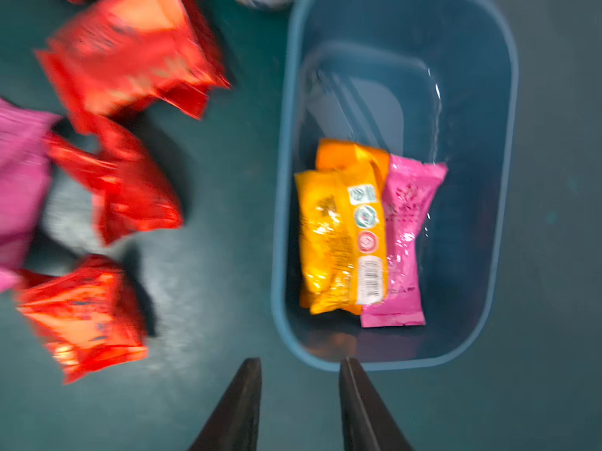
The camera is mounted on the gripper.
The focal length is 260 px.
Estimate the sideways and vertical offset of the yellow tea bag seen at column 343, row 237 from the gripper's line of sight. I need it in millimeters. That's 38 millimeters to the right and 3 millimeters up.
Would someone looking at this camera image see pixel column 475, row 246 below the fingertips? No.
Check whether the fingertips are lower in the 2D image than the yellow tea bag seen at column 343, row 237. Yes.
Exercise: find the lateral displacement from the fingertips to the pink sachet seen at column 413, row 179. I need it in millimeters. 98 millimeters to the right, approximately.
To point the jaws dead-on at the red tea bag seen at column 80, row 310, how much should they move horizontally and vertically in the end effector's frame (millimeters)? In the gripper's own frame, pointing the fingers straight at the red tea bag seen at column 80, row 310 calls for a shift of 137 millimeters to the left and 33 millimeters down.
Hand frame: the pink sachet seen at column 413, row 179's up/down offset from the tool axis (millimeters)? You need 29 millimeters up.
